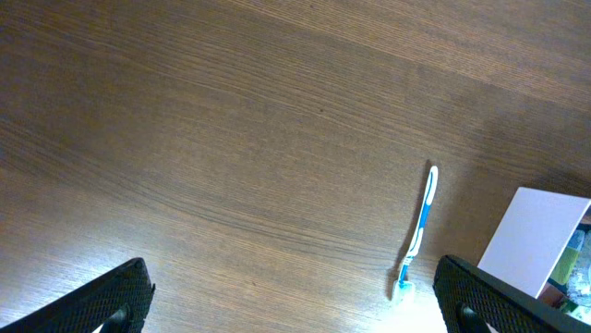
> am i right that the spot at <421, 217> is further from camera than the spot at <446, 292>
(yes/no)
Yes.
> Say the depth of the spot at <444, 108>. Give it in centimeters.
About 38.0 cm.
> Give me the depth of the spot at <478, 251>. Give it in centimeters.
About 39.2 cm.
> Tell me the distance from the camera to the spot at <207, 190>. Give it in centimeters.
About 38.3 cm.
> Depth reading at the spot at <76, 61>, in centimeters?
About 37.1 cm.
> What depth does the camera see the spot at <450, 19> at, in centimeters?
About 37.4 cm.
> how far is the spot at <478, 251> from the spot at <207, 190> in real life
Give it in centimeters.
About 36.3 cm.
